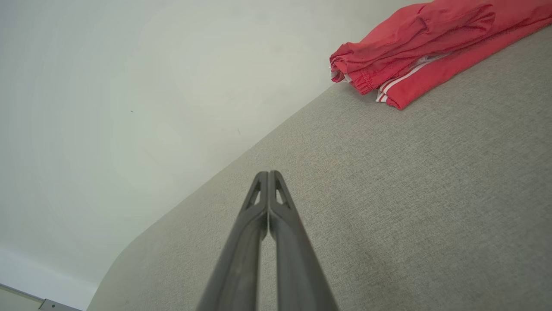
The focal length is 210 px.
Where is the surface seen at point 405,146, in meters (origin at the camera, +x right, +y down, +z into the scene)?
(0.130, -0.026, 0.212)

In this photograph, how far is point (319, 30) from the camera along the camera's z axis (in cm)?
52.4

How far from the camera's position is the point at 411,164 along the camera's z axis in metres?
0.195

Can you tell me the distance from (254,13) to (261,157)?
14.46 inches

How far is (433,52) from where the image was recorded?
0.239 m

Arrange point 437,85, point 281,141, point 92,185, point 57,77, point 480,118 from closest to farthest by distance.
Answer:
point 480,118, point 437,85, point 281,141, point 57,77, point 92,185

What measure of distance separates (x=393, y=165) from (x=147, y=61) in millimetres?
622

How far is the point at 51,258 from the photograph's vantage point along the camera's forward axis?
35.90 inches

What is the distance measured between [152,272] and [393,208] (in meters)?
0.391

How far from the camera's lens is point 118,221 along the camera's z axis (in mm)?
810

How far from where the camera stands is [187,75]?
56.1cm

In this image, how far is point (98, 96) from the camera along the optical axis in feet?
1.887

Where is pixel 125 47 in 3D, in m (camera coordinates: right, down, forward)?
(-0.378, -0.315, 0.516)

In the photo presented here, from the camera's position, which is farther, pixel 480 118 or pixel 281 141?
pixel 281 141

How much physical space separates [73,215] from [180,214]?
0.655 metres

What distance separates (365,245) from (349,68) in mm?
209

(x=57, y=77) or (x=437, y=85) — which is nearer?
(x=437, y=85)

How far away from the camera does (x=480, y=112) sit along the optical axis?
0.608 feet

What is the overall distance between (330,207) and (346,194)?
2.1 cm

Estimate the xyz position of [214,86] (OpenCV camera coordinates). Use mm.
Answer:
(-169, -237, 579)

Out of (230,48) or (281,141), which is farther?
(230,48)

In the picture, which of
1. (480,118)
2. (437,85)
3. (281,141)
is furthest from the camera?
(281,141)

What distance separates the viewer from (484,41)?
0.733 feet
